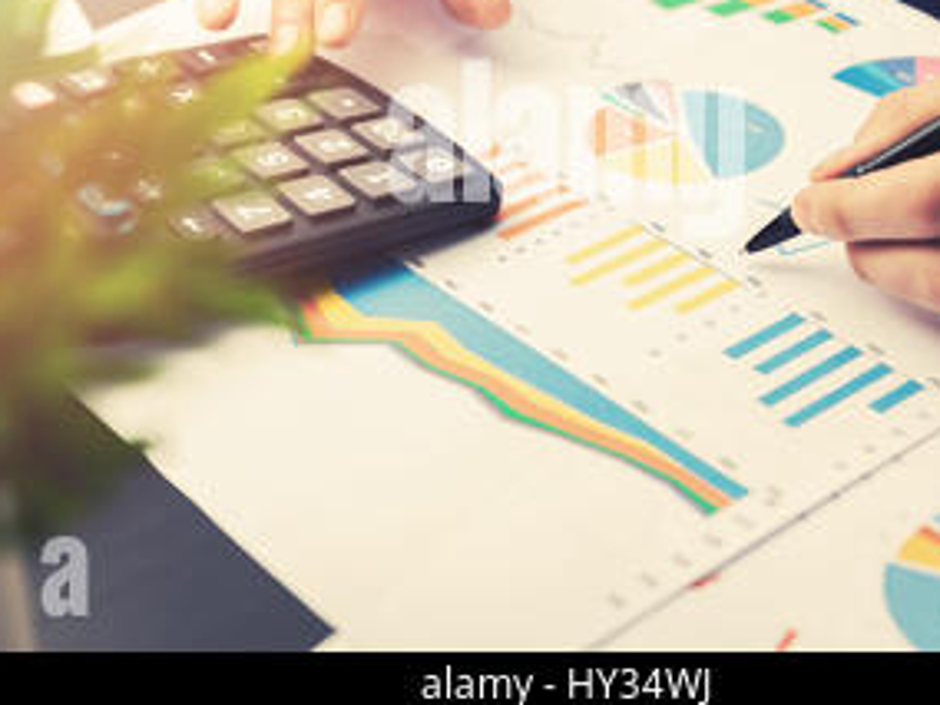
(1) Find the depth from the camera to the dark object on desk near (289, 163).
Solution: It's roughly 24.6 inches from the lens.
